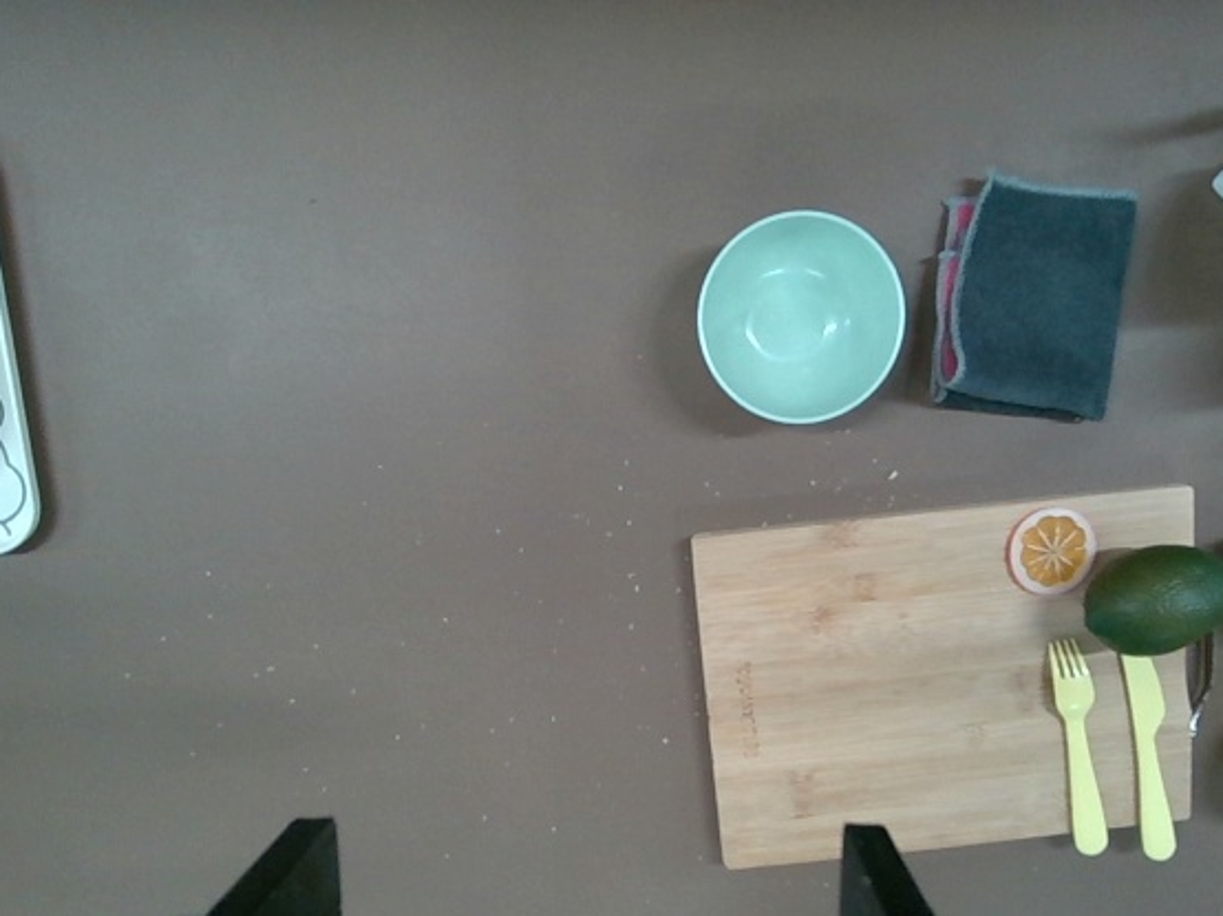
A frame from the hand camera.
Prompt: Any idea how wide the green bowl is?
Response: ~0.119 metres.

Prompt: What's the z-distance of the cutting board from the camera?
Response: ~0.572 metres.

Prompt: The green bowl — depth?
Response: ~0.524 metres.

